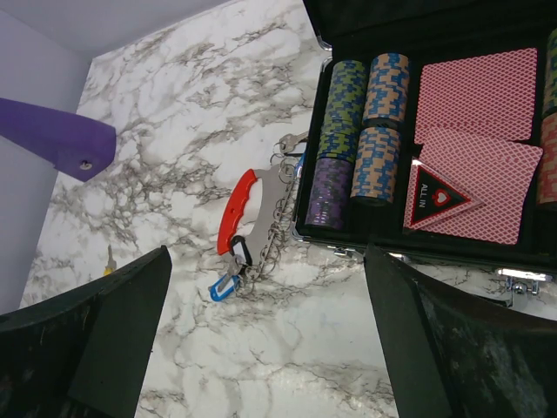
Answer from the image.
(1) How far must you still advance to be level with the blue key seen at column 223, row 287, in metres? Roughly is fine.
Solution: 0.12 m
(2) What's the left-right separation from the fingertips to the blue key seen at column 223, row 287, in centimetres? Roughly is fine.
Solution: 6 cm left
